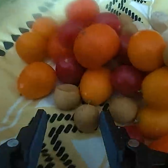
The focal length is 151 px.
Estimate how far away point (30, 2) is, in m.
0.239
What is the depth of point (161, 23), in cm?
16.2
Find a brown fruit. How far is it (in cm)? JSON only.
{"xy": [86, 118], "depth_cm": 11.7}
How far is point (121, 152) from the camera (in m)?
0.069
